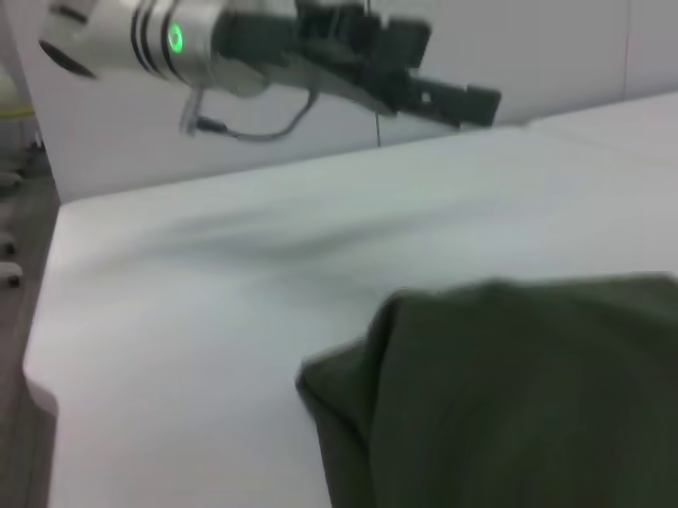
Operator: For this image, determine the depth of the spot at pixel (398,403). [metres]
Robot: The spot at pixel (398,403) sits about 0.295 metres away.
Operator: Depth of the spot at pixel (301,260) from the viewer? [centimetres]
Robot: I'd estimate 51.7 centimetres.
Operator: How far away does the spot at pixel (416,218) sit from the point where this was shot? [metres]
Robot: The depth is 0.583 metres.
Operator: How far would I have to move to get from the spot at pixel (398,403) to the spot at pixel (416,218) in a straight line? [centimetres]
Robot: 30.9 centimetres or so.
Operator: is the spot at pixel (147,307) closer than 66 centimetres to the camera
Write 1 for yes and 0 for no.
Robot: 1
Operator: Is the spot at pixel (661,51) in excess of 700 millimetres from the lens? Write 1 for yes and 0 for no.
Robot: 1
